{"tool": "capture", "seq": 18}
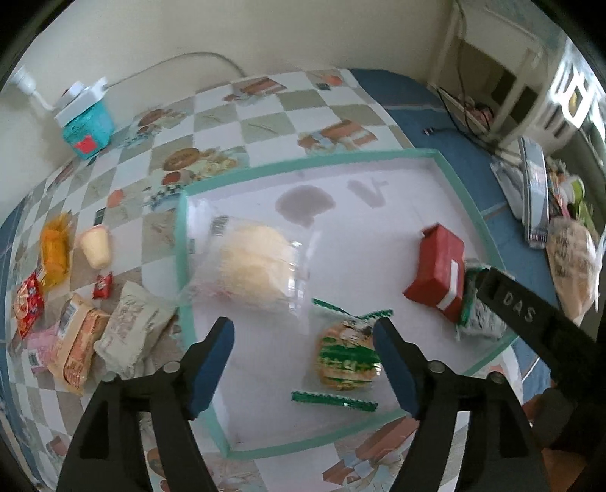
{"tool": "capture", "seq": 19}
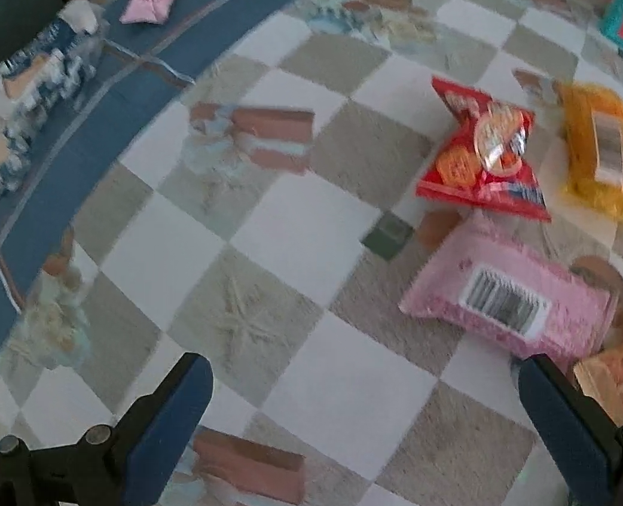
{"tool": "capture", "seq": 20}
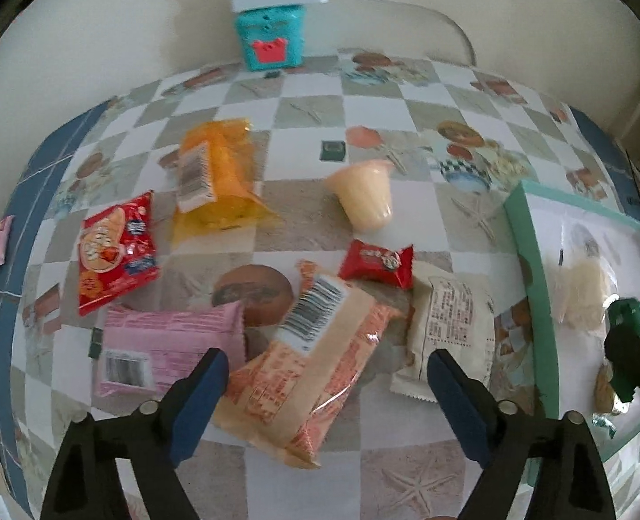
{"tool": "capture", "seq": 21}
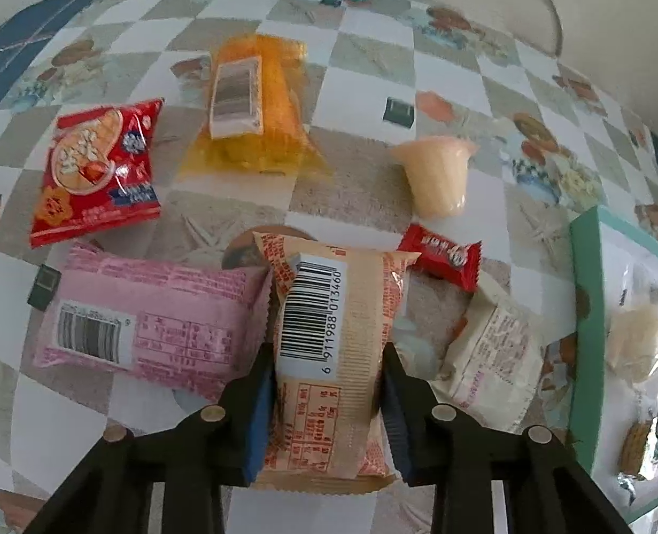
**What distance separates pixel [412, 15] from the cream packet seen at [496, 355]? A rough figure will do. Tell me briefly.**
Best guess: 325 mm.

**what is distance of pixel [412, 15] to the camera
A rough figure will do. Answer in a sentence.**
The depth is 258 mm.

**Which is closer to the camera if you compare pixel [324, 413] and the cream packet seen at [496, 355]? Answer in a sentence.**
Pretty sure it's pixel [324, 413].

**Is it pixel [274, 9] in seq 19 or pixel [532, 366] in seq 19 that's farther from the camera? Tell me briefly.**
Farther: pixel [274, 9] in seq 19

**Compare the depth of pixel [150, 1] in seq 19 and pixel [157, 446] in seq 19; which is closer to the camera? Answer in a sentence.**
That's pixel [157, 446] in seq 19.

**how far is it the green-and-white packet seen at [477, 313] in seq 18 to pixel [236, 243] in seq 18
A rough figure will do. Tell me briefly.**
Roughly 199 mm in a straight line.

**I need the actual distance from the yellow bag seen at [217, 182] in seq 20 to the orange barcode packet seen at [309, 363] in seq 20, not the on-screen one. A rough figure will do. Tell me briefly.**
Approximately 117 mm.

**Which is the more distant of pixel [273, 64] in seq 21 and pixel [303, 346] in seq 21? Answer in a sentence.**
The farther one is pixel [273, 64] in seq 21.

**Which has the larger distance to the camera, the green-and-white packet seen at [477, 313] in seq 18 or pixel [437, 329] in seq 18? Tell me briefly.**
pixel [437, 329] in seq 18

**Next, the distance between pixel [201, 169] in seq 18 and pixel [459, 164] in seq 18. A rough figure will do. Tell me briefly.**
About 349 mm, straight-line.

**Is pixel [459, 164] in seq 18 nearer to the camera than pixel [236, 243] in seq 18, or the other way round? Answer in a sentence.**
The nearer one is pixel [236, 243] in seq 18.

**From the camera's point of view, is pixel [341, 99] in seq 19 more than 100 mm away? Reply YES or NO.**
YES

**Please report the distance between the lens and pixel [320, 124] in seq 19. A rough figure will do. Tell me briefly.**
Estimated at 223 mm.

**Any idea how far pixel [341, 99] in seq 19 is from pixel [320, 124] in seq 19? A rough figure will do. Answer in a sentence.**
I'd say 25 mm.

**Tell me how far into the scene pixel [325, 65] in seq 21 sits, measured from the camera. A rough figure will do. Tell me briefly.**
Maybe 206 mm.

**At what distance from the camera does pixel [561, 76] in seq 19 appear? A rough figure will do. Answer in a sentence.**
The depth is 223 mm.

